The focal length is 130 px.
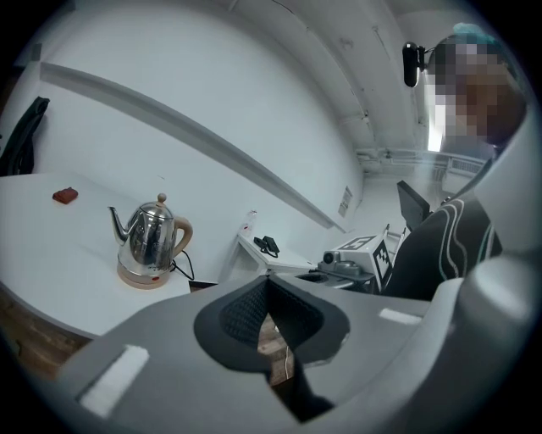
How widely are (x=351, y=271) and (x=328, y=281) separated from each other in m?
0.037

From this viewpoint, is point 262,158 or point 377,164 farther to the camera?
point 377,164

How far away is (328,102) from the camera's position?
147.0 centimetres

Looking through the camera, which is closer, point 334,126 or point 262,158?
point 262,158

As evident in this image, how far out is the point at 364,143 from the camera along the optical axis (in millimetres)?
1986

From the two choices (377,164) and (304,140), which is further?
(377,164)

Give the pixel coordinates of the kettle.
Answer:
[151, 238]

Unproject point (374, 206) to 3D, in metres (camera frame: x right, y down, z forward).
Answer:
(2.497, -0.236, 2.570)

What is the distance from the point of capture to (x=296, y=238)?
1907 millimetres

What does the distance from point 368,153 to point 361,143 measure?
0.290 m

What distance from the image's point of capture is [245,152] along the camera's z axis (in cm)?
100.7

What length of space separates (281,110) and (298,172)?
2.307ft

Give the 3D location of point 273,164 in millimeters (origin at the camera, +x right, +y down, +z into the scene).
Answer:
(32, -516, 1207)

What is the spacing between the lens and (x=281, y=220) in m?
1.625

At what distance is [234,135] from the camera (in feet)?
3.001

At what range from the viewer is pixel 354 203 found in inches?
107.71

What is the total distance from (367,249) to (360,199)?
3565 mm

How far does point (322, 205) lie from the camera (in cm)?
187.7
